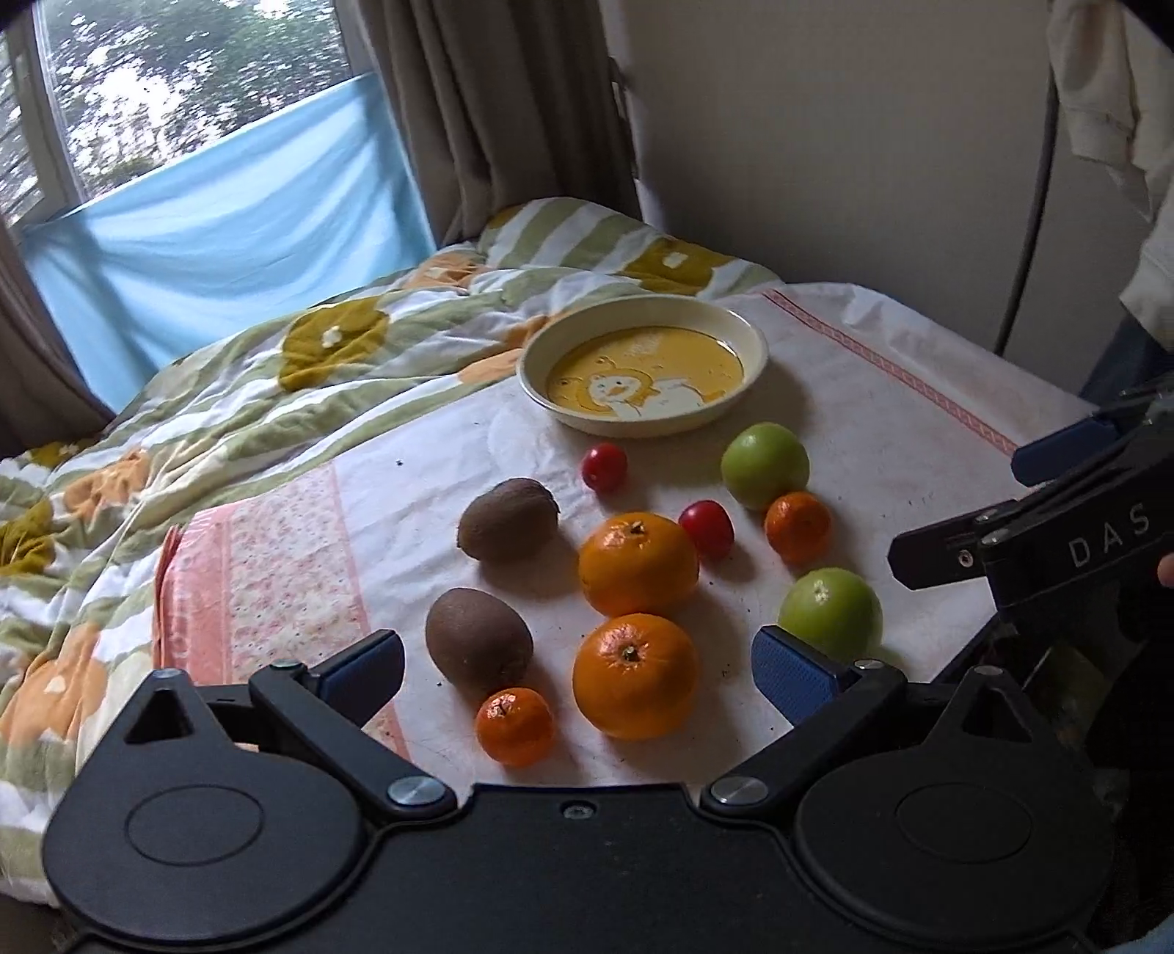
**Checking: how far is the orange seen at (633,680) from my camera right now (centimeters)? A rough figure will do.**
It's about 22 centimeters away.

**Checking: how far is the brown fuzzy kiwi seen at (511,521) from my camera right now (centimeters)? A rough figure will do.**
It's about 31 centimeters away.

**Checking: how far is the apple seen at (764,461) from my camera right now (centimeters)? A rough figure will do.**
It's about 30 centimeters away.

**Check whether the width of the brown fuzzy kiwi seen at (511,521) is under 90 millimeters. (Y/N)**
Y

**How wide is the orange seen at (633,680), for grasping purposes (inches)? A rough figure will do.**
That'd be about 2 inches.

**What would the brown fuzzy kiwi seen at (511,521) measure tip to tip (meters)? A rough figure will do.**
I'd say 0.06 meters.

